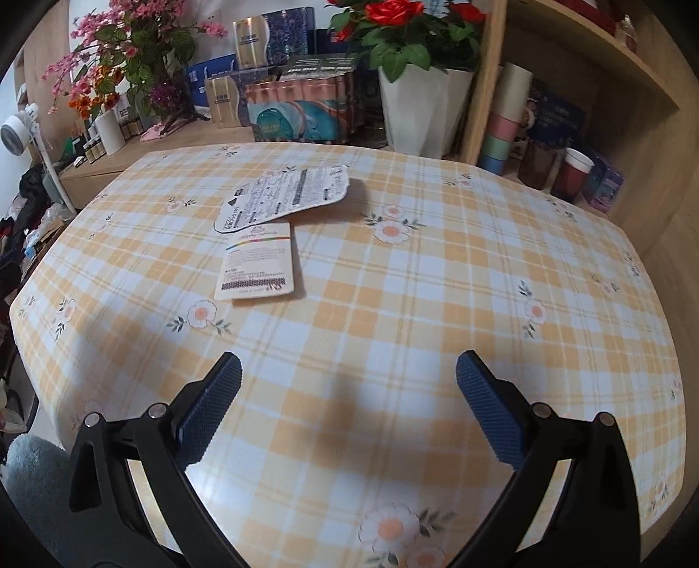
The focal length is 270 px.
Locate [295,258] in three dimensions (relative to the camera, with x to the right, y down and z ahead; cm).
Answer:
(-5.3, -2.2, 26.0)

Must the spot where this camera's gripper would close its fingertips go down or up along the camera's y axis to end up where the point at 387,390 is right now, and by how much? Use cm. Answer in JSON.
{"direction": "down", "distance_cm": 4.3}

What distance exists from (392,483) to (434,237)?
241 millimetres

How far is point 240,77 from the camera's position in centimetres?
50.0

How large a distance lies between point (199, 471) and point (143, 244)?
0.28 metres

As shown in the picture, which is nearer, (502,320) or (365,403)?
(365,403)

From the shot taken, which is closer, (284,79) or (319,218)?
(319,218)

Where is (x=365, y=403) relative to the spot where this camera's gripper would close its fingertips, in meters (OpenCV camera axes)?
(0.010, 0.050, 0.045)

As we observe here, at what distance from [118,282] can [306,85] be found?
1.381 ft

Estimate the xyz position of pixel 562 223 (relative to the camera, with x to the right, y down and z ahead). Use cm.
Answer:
(34.3, -9.3, 32.7)

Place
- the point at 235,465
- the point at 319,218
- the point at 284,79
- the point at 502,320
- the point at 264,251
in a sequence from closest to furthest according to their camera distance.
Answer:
the point at 235,465 → the point at 502,320 → the point at 264,251 → the point at 319,218 → the point at 284,79

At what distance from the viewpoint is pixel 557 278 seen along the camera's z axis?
0.25 m

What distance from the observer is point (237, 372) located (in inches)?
4.16

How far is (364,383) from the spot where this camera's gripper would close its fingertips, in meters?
0.07

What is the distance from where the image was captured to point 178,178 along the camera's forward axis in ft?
1.26

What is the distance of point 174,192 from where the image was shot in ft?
1.17

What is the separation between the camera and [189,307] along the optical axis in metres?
0.22

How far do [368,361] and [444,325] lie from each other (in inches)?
2.84

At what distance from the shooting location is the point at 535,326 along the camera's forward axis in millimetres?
212

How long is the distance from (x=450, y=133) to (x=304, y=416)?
49.4 centimetres

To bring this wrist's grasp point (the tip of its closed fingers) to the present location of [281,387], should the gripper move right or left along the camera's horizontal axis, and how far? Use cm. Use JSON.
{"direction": "left", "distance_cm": 5.1}

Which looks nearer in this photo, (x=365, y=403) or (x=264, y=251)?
(x=365, y=403)

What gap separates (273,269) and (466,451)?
215mm

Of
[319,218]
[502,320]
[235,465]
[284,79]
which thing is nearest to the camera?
[235,465]

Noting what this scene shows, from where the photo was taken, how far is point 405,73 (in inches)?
12.73

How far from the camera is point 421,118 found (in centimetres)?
38.8

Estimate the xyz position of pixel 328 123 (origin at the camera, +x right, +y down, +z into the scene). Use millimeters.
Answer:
(-38, -282, 425)
